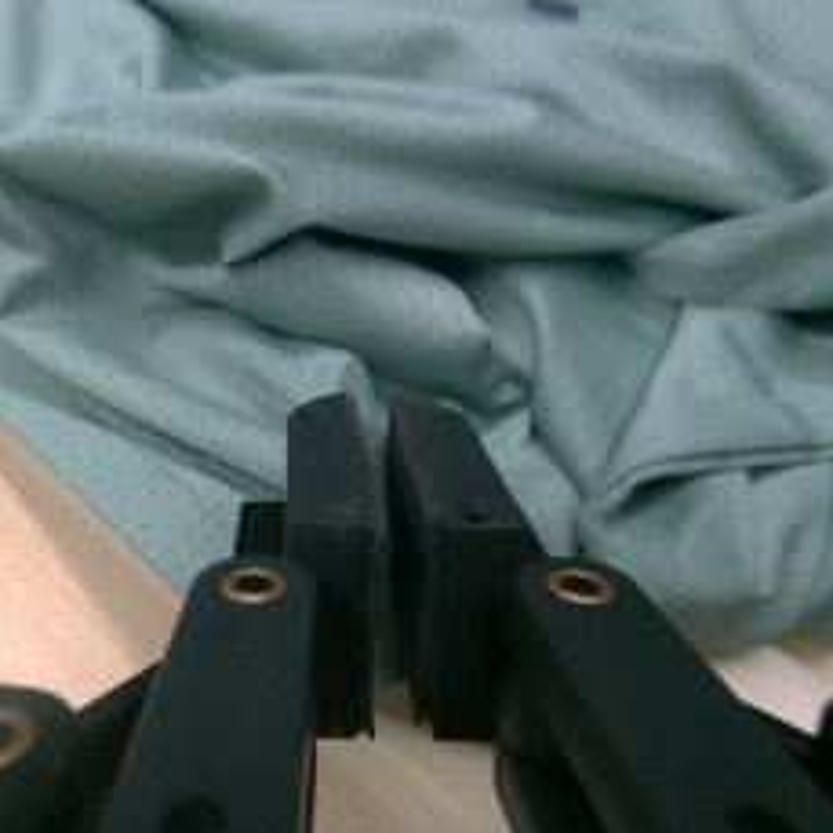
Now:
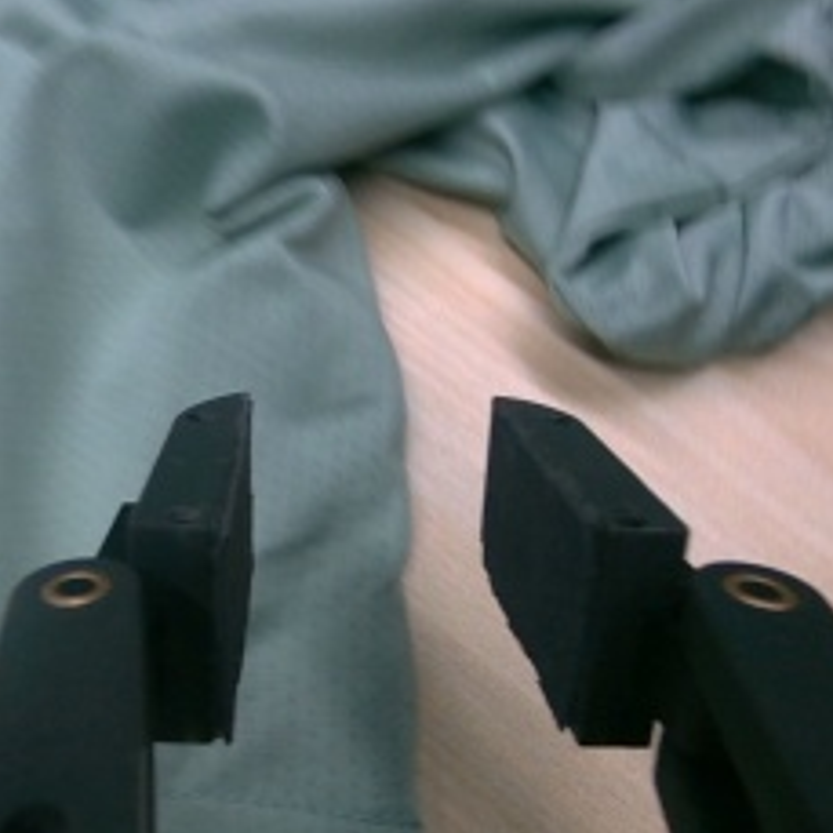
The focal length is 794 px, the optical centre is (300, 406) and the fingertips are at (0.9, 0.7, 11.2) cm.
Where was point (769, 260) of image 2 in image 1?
out of view
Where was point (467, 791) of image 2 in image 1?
out of view
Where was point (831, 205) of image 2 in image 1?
out of view
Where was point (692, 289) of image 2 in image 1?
[759, 572]
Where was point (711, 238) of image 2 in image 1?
[792, 507]
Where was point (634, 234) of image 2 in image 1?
[697, 481]
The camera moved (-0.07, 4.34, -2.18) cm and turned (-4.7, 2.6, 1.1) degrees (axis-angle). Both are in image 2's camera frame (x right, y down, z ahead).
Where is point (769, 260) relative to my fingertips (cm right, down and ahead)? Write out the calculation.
In image 1: out of view, so can't triangulate
Depth by eye ≈ 15.6 cm
Right of the camera = (x − centre x) × depth ÷ focal length = (769 − 300) × 15.6 ÷ 794 = 9.2 cm
Down from the camera = (y − centre y) × depth ÷ focal length = (260 − 406) × 15.6 ÷ 794 = -2.9 cm
Offset = (right, down, depth) − fingertips = (9.2, -2.9, 15.6) − (0.9, 0.7, 11.2) = (8.3, -3.6, 4.4) cm
Between the fingers? no
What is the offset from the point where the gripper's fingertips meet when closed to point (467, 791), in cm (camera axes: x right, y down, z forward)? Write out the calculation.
In image 1: out of view, so can't triangulate
Depth by eye ≈ 12.6 cm
Right of the camera = (x − centre x) × depth ÷ focal length = (467 − 300) × 12.6 ÷ 794 = 2.7 cm
Down from the camera = (y − centre y) × depth ÷ focal length = (791 − 406) × 12.6 ÷ 794 = 6.1 cm
Offset = (right, down, depth) − fingertips = (2.7, 6.1, 12.6) − (0.9, 0.7, 11.2) = (1.8, 5.4, 1.4) cm
Between the fingers? no
